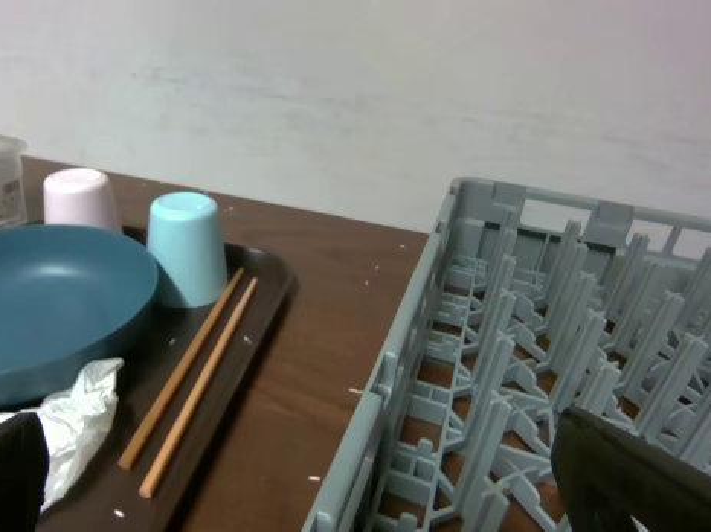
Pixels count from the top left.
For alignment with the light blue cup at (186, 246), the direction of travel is left.
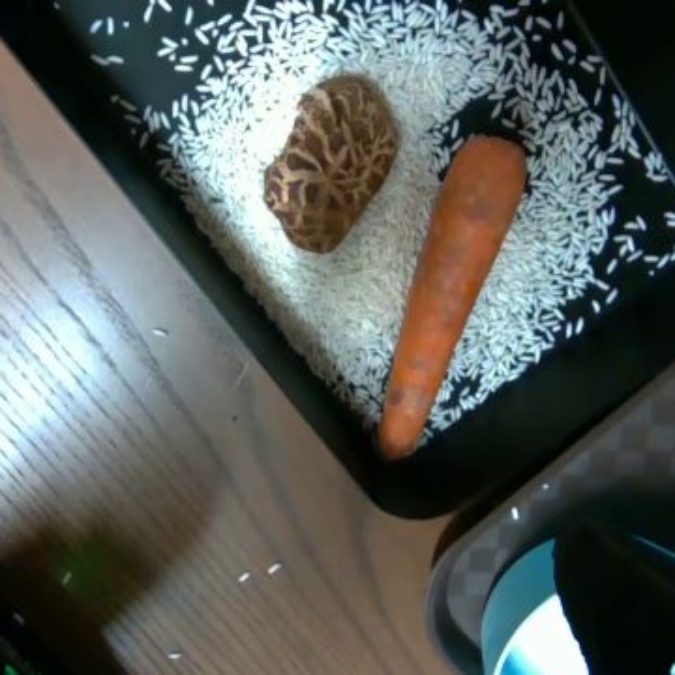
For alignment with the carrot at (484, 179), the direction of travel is right.
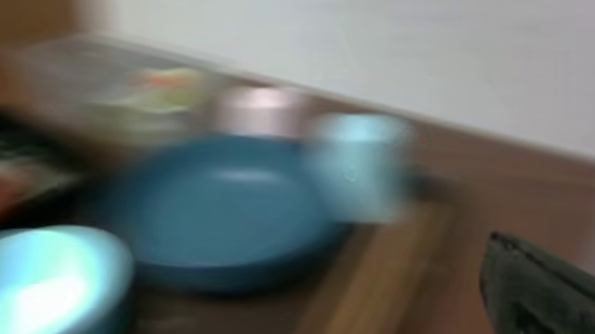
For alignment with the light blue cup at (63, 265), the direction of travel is left.
